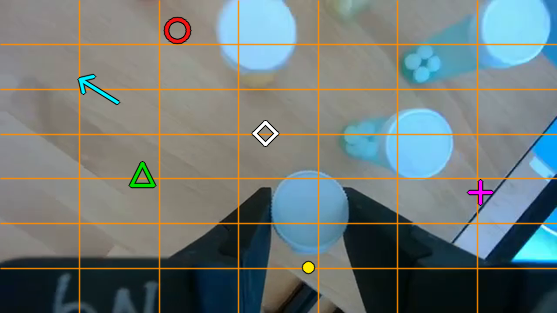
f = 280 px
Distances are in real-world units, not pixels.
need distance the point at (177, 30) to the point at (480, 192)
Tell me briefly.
That's roughly 206 mm.
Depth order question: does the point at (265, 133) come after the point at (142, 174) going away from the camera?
no
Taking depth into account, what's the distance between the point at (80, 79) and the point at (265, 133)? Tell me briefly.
That's roughly 102 mm.
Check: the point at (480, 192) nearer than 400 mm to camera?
yes
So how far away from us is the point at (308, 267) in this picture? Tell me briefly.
About 168 mm from the camera.
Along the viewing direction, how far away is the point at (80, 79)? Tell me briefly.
147 mm or so.
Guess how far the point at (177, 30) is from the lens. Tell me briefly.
149 mm, roughly.
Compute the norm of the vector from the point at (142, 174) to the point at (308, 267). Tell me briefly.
About 205 mm apart.
